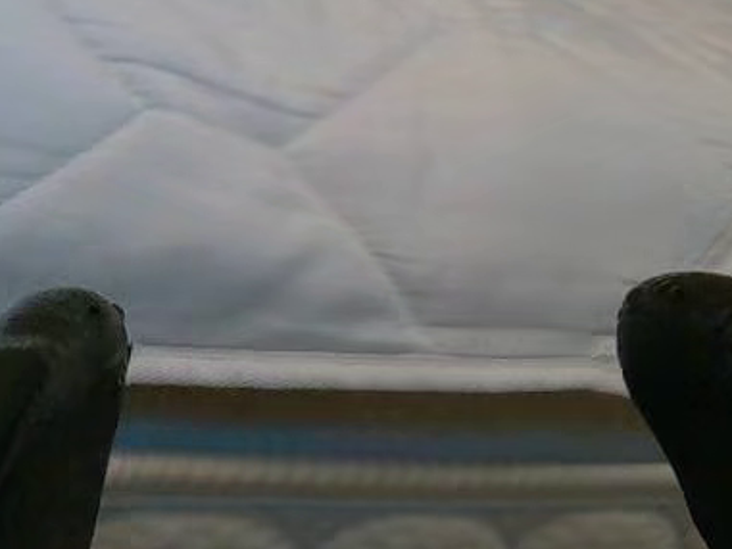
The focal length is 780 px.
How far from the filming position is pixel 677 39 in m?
0.37

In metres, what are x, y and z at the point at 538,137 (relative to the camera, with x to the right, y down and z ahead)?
(0.055, -0.044, 0.253)

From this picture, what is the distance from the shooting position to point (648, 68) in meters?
0.32

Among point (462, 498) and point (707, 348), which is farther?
point (462, 498)

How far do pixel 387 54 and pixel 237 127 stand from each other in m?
0.07

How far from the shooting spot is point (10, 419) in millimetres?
65

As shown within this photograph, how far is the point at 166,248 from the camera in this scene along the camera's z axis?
0.20m

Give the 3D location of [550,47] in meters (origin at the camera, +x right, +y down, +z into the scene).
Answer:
(0.070, -0.087, 0.301)

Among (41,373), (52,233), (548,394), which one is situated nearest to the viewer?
(41,373)

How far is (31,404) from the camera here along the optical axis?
6.7cm

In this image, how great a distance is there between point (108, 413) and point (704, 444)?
0.226 ft

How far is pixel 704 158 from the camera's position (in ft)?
0.92

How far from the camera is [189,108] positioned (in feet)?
0.70

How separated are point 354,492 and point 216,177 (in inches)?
3.95

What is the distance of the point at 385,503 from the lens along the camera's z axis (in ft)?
0.77

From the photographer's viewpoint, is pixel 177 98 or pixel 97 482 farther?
pixel 177 98

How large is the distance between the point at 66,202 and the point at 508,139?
136mm

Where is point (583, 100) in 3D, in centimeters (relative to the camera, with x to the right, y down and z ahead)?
(7.5, -6.0, 27.4)

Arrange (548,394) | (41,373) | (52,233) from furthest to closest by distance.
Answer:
(548,394) → (52,233) → (41,373)

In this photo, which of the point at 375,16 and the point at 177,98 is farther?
the point at 375,16

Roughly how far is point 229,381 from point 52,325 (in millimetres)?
119

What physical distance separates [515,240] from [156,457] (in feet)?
0.39

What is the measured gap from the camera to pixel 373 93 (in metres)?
0.24
